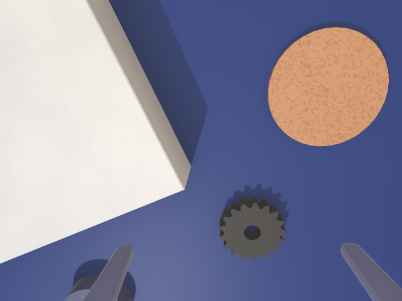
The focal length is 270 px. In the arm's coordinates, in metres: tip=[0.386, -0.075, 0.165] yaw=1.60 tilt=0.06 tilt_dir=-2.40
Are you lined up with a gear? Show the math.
Gear: at (257, 238)
Spot straight below the gripper: (226, 153)
Gap right in the picture ≈ 0.026 m
Gap up in the picture ≈ -0.073 m
Picture right, in the arm's axes = (cos(yaw), sin(yaw)) = (cos(1.60), sin(1.60)) = (-0.029, 1.000)
Picture up, in the arm's axes = (-sin(yaw), cos(yaw)) = (-1.000, -0.029)
Move = gap right * picture right + gap up * picture up = 0.026 * (-0.029, 1.000) + (-0.073) * (-1.000, -0.029) = (0.072, 0.028) m
New position = tip + move = (0.386, -0.075) + (0.072, 0.028) = (0.458, -0.047) m
Length of the move = sqrt(0.072^2 + 0.028^2) = 0.077 m
Lined up (within 0.02 m)? 0.077 >= 0.02, so no
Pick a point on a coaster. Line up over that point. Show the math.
Coaster: at (328, 86)
Spot straight below the gripper: (226, 153)
Gap right in the picture ≈ 0.074 m
Gap up in the picture ≈ 0.053 m
Picture right, in the arm's axes = (cos(yaw), sin(yaw)) = (cos(1.60), sin(1.60)) = (-0.029, 1.000)
Picture up, in the arm's axes = (-sin(yaw), cos(yaw)) = (-1.000, -0.029)
Move = gap right * picture right + gap up * picture up = 0.074 * (-0.029, 1.000) + 0.053 * (-1.000, -0.029) = (-0.055, 0.072) m
New position = tip + move = (0.386, -0.075) + (-0.055, 0.072) = (0.331, -0.003) m
Length of the move = sqrt((-0.055)^2 + 0.072^2) = 0.091 m
Lined up already (within 0.02 m)? 0.091 >= 0.02, so no
